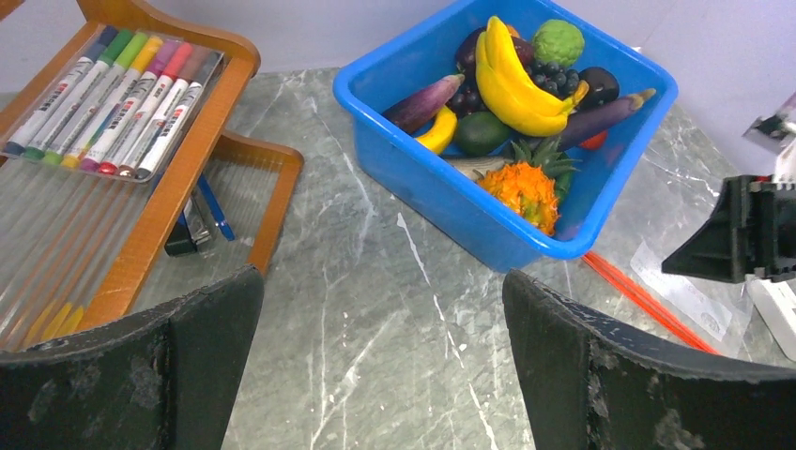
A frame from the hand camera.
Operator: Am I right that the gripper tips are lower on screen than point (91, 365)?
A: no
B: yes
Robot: A
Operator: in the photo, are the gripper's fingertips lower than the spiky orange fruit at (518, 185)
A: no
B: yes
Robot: B
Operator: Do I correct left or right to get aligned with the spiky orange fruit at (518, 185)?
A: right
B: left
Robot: A
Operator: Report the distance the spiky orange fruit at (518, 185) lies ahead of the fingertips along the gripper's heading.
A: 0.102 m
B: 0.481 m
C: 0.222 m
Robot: C
